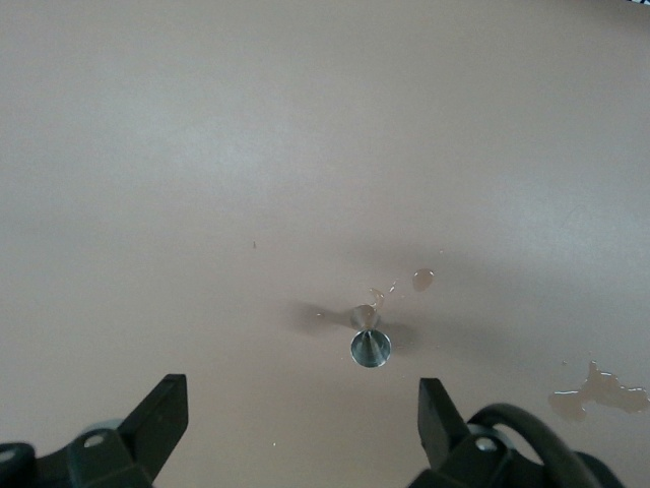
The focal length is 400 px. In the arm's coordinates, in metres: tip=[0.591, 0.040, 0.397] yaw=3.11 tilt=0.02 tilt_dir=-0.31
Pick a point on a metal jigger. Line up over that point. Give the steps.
Metal jigger: pixel (371, 345)
Where the gripper would land: (327, 268)
Error right in the image ≈ 0.054 m
Error up in the image ≈ -0.083 m
Image right, in the arm's axes = (cos(yaw), sin(yaw)) = (cos(3.11), sin(3.11)) = (-1.000, 0.032)
Image up, in the arm's axes = (-sin(yaw), cos(yaw)) = (-0.032, -1.000)
Move = error right × image right + error up × image up = 0.054 × (-1.000, 0.032) + (-0.083) × (-0.032, -1.000) = (-0.051, 0.085) m
New position = tip + move = (0.591, 0.040) + (-0.051, 0.085) = (0.540, 0.125) m
Length of the move = √((-0.051)² + 0.085²) = 0.099 m
Lined up before moving (within 0.02 m)? 0.099 ≥ 0.02, so no
